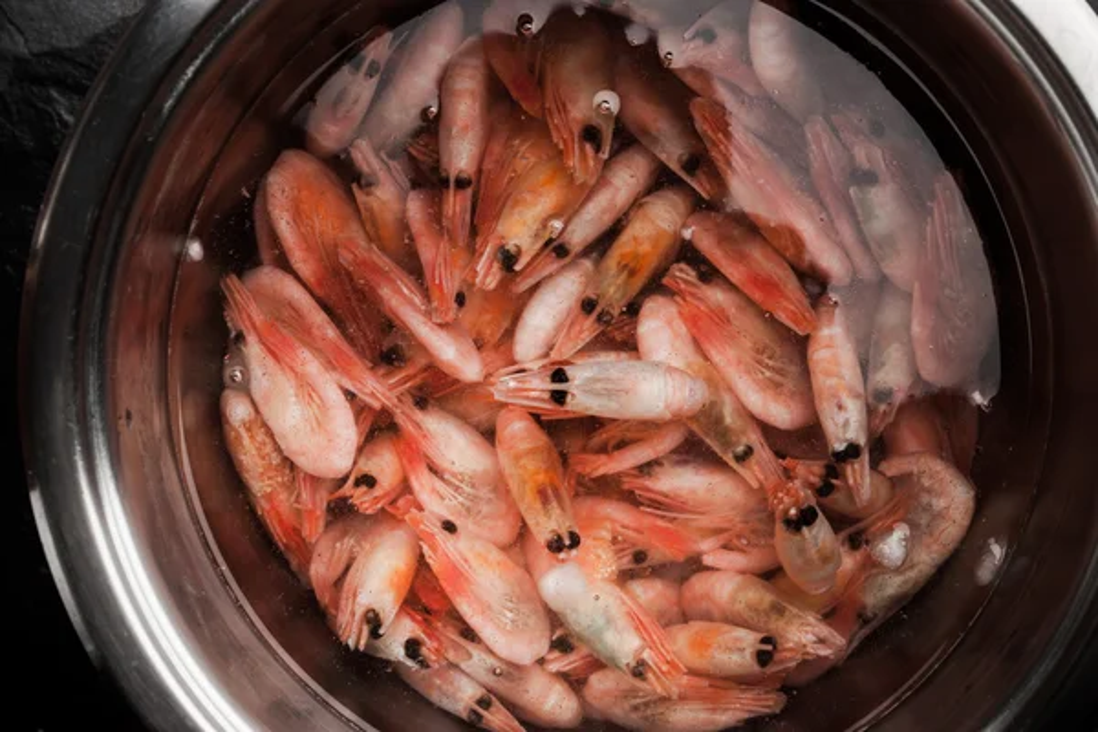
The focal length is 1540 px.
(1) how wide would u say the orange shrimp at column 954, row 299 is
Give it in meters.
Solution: Just about 0.023m.
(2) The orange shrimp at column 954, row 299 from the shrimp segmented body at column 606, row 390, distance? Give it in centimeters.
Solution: About 9.9cm apart.
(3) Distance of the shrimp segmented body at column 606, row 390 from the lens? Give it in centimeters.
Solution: The depth is 41.4cm.
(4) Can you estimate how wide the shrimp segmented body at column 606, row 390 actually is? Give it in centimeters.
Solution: Around 1.5cm across.
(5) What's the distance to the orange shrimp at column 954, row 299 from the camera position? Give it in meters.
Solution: It's 0.424m away.
